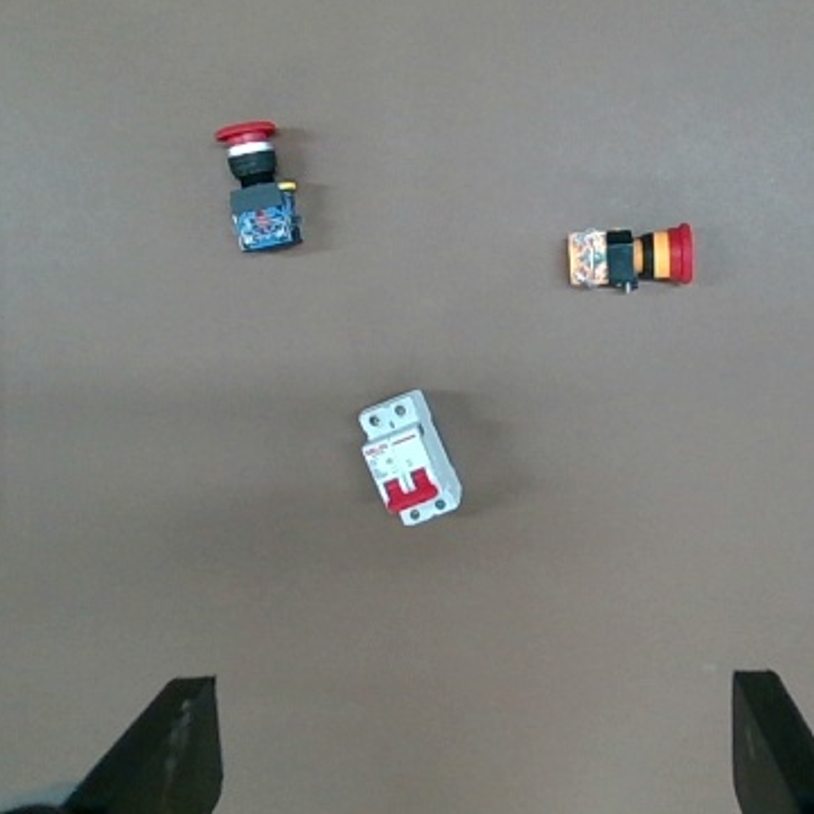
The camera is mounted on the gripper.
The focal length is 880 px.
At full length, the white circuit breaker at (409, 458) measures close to 8 centimetres.
